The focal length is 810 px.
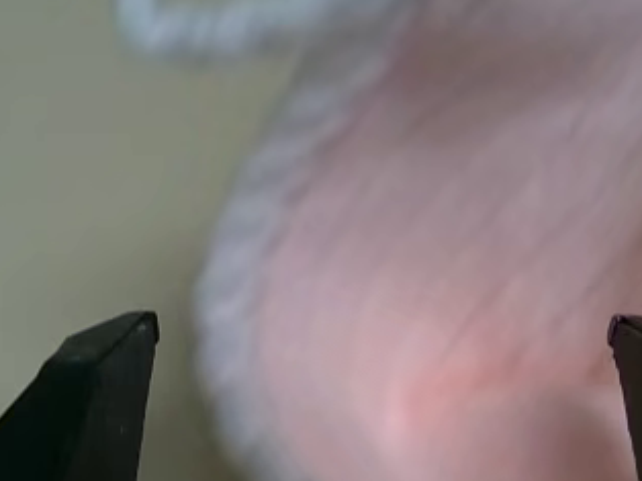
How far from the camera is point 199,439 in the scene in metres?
0.179

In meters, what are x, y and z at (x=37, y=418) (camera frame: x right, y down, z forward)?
(-0.031, 0.020, 0.086)

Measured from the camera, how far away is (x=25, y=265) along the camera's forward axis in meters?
0.205

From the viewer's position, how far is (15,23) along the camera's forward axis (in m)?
0.274

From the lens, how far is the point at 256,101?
26.4 centimetres

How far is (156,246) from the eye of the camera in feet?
0.708

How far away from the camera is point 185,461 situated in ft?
0.573

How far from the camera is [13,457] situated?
0.264 ft

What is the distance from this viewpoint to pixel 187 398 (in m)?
0.185

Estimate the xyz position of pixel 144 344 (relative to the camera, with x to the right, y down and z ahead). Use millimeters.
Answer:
(-25, 15, 114)

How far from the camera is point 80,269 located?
207 mm
